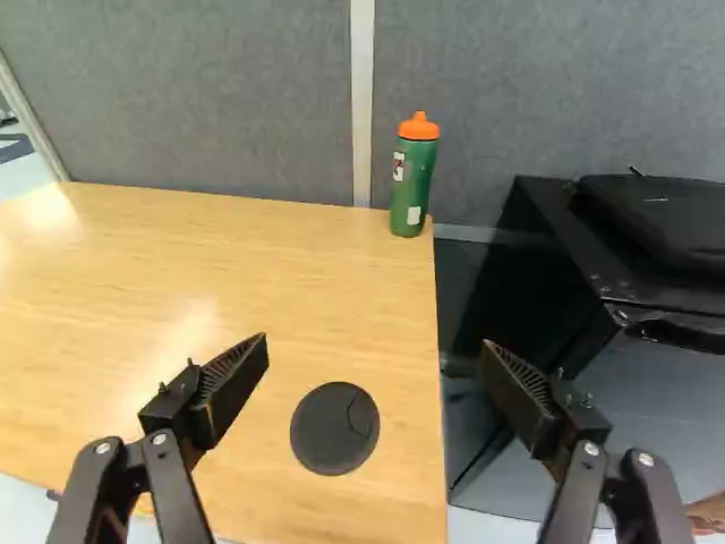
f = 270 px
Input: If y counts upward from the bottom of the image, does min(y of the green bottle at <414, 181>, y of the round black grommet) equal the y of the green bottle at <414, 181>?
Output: no
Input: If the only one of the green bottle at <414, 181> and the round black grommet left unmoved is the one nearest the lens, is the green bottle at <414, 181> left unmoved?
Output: no
